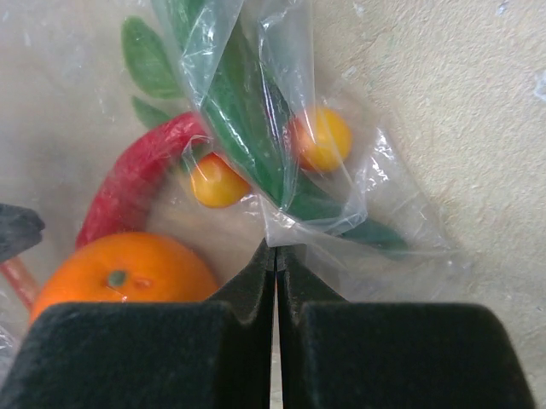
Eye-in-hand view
Prompt: Along the viewing direction, how far away is the spot at pixel column 225, row 200? A rough figure will do. Tell me briefly.
Response: Depth: 6in.

Prompt: How far back from the lens is the spot at pixel column 78, row 145? A rough figure will do. Tell me briefly.
Response: Roughly 8in from the viewpoint.

Prompt: At what distance from the camera does the orange seen at column 128, row 273 appear? A rough figure will do. Tell me briefly.
Response: Depth: 5in.

Prompt: So which is further, the spot at pixel column 31, row 140 or the spot at pixel column 154, row 73? Answer in a sentence.
Response: It's the spot at pixel column 31, row 140.

